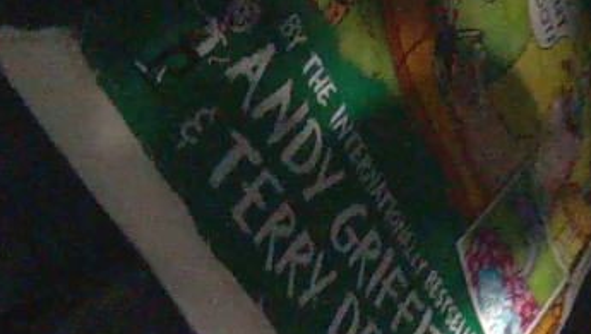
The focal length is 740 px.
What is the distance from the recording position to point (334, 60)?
0.108 m

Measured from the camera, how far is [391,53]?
0.115 m

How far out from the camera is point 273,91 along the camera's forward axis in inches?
4.01

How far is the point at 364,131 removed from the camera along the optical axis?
0.368 feet

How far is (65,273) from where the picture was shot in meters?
0.144

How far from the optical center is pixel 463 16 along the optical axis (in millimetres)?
124

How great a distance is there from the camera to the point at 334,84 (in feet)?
0.356
